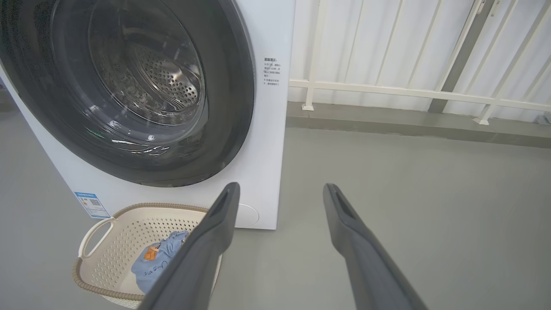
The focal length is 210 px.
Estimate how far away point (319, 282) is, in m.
0.56
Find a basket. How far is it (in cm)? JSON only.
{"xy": [144, 223], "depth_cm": 58.5}
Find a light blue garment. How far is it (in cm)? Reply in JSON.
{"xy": [146, 268], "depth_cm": 46.8}
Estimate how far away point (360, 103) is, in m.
1.45
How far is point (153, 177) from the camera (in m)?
0.48
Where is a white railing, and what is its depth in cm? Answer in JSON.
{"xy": [492, 101], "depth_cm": 120.9}
